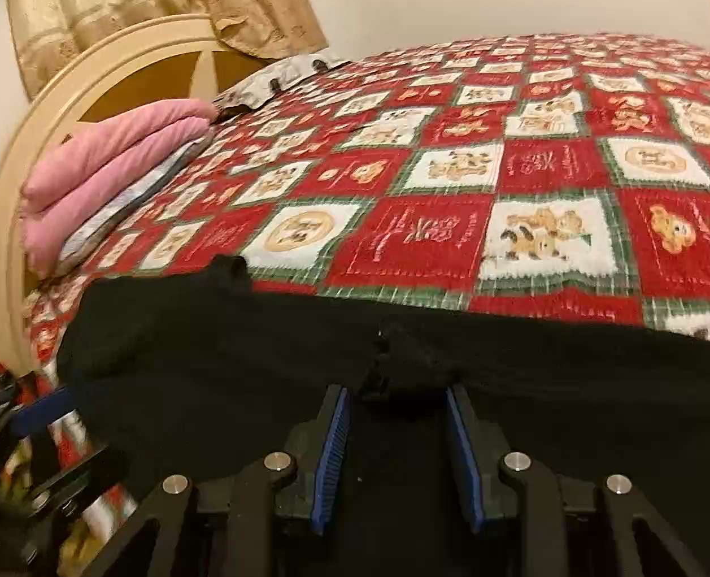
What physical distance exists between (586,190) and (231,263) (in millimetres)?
237

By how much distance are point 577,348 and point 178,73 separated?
1.446 metres

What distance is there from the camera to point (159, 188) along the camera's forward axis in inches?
26.82

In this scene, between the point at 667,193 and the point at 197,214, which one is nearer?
the point at 667,193

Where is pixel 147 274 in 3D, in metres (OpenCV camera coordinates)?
(-0.224, -0.017, 0.325)

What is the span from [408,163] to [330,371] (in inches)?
8.53

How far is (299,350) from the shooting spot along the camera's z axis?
15.6 centimetres

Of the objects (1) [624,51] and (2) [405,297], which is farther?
(1) [624,51]

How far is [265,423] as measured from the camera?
0.142 meters

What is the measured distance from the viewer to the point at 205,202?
0.413 metres

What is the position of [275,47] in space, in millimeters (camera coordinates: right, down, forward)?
(-406, -1129, 1321)

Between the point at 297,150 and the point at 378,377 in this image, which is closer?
the point at 378,377

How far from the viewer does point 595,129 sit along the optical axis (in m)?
0.239

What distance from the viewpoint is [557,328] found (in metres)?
0.114

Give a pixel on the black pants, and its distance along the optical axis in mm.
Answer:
(559,414), 94 mm

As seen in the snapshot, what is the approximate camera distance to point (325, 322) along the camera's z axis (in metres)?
0.161

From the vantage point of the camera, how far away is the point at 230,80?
121.5cm

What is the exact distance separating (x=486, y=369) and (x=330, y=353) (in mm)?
66
